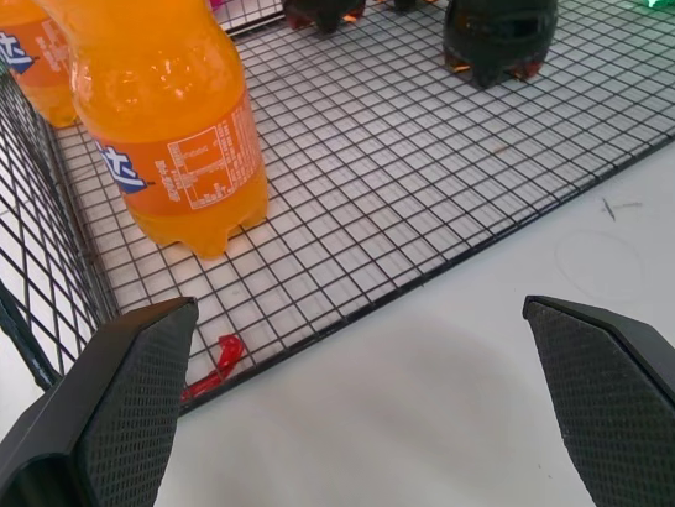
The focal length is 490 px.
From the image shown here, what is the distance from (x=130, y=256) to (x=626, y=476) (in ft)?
0.69

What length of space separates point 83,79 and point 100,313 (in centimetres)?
9.5

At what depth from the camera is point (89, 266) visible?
22.2 cm

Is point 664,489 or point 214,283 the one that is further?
point 214,283

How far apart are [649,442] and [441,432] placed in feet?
0.31

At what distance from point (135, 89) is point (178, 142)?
0.88 inches

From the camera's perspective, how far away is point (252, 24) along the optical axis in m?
0.37

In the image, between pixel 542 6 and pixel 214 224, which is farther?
pixel 542 6

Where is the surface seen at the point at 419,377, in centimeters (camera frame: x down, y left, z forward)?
(4.3, -2.8, 17.1)

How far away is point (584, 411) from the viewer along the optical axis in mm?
84

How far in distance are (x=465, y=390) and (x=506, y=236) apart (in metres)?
0.07

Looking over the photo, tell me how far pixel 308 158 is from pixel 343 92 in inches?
2.55

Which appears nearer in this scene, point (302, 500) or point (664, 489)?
point (664, 489)

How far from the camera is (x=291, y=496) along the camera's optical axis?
0.15 m

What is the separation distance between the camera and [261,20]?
0.37 m

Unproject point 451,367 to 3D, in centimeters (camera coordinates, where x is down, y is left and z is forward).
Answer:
(4.0, -4.0, 17.2)

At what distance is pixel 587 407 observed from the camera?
0.08 metres

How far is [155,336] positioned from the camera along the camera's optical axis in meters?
0.08

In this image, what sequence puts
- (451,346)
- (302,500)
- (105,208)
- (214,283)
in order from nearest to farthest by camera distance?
(302,500) < (451,346) < (214,283) < (105,208)

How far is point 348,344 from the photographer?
18.3 cm

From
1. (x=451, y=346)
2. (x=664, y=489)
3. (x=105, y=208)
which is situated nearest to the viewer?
(x=664, y=489)

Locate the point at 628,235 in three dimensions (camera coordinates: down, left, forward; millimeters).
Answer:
(-7, -120, 207)

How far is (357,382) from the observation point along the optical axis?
0.17 m
